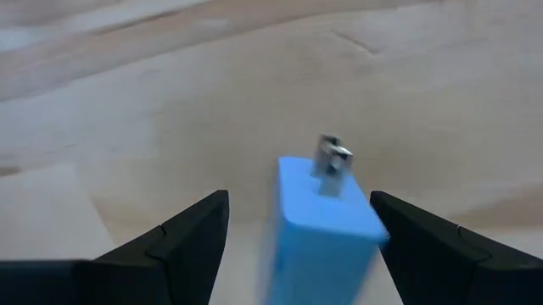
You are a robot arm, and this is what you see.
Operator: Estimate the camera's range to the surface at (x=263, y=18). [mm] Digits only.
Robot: 91
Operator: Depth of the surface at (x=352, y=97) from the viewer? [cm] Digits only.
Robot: 10.1
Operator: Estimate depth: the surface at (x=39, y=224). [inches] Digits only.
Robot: 4.8
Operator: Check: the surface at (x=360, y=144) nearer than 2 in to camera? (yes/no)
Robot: No
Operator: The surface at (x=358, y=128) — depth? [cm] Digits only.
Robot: 10.5
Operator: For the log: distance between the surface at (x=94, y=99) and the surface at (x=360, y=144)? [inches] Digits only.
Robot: 4.0
